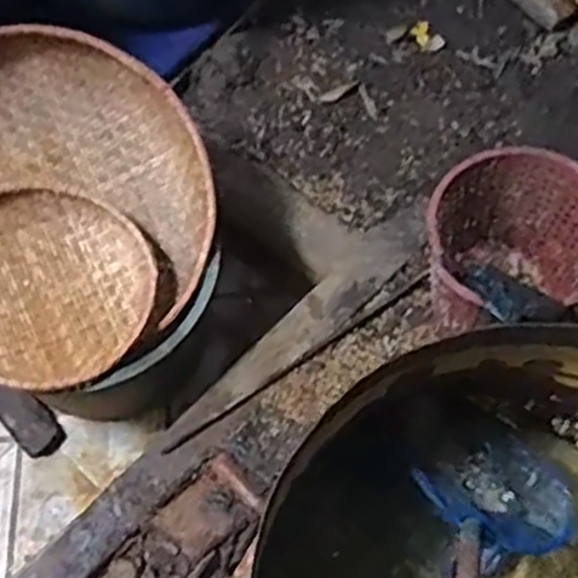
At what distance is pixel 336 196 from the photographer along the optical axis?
160.7cm

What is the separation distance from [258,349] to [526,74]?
814mm

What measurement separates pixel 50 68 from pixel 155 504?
0.738 meters

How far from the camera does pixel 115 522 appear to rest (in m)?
1.298

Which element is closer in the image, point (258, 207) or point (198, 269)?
point (198, 269)

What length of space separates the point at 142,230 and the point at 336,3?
721 millimetres

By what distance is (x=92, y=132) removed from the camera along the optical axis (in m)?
1.418

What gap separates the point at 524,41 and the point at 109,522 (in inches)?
50.52

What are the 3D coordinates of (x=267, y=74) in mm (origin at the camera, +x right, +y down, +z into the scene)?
(-46, -431, 1720)

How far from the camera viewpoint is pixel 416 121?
1681 millimetres

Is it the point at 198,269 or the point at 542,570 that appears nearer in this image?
the point at 542,570

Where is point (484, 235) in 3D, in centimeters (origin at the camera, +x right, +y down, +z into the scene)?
(35.1, -9.0, 149.1)

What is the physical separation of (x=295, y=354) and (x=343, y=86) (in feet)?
1.998

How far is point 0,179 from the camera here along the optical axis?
138.5cm

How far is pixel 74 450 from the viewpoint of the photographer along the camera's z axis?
1527 millimetres

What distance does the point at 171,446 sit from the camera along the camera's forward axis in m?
1.367

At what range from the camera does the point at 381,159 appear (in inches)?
64.58

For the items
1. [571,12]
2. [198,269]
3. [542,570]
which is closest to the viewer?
[542,570]

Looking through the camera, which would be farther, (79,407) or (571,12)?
(571,12)

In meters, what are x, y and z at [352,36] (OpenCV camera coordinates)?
(0.131, -0.521, 1.778)

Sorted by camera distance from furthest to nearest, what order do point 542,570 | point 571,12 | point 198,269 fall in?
point 571,12 → point 198,269 → point 542,570

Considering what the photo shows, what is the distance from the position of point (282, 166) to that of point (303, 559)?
876 millimetres

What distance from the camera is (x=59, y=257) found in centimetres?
140.1
